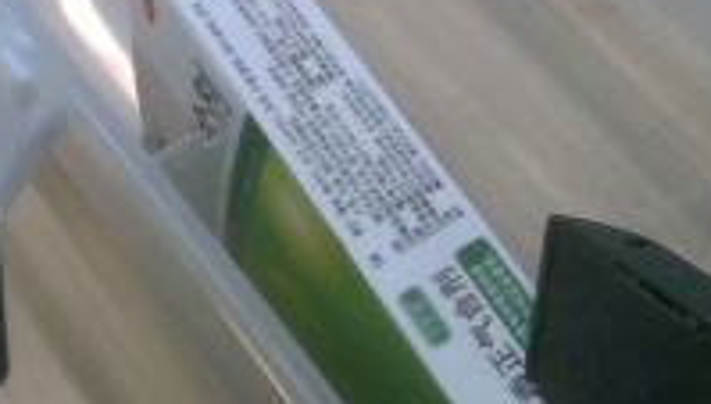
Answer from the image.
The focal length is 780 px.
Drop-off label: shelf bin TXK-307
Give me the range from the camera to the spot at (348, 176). In camera coordinates, the spot at (348, 176) has a depth of 15 centimeters.
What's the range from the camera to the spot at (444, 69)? From where the picture was taken, the spot at (444, 69) is about 29 centimeters away.
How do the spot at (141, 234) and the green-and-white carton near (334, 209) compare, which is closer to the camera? When the spot at (141, 234) and the green-and-white carton near (334, 209) are compared by distance to the camera, the closer is the green-and-white carton near (334, 209).
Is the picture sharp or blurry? Rather blurry and low resolution.
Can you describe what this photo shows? A green-and-white carton with Chinese text on its side sits tilted next to the edge of a translucent plastic container. A dark gripper finger comes in from the right, and a pale wood-look surface is in the background.
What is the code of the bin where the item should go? The item should go in bin TXK-307.
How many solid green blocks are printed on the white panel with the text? There are two green blocks on the white panel.
